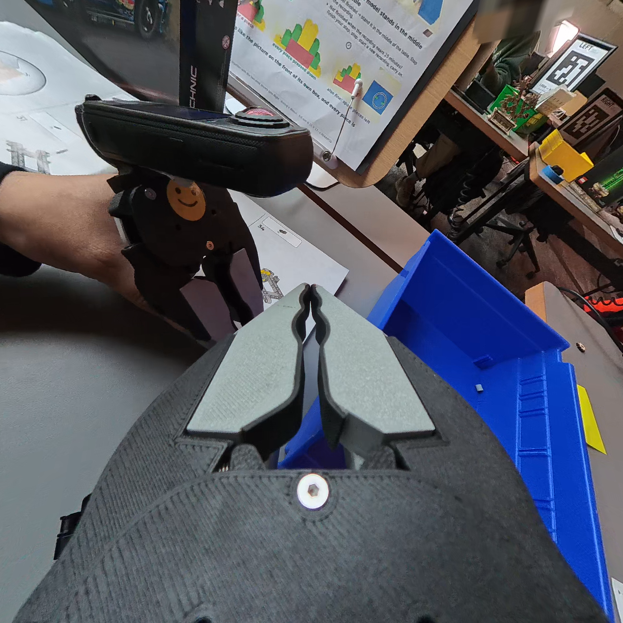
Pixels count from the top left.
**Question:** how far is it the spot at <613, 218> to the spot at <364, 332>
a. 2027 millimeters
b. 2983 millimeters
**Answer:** a. 2027 millimeters

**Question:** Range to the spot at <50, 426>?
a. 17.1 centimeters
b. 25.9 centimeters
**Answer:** a. 17.1 centimeters

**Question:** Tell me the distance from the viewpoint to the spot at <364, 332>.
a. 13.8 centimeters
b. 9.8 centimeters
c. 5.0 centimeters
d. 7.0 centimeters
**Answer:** b. 9.8 centimeters

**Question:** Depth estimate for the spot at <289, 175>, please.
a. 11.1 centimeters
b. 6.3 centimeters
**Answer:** a. 11.1 centimeters

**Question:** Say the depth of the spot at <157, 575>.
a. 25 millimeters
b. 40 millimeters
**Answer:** b. 40 millimeters

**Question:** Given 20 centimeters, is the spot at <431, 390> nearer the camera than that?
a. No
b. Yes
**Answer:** b. Yes

